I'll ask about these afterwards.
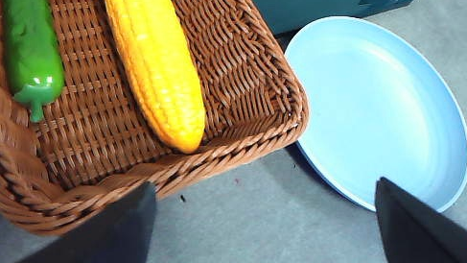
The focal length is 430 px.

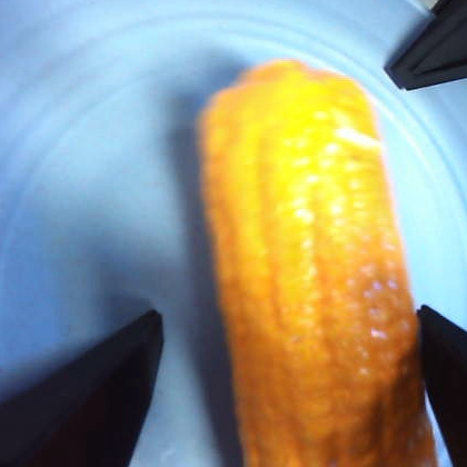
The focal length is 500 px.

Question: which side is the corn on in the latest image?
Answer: Right.

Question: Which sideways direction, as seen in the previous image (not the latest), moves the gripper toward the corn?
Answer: Left.

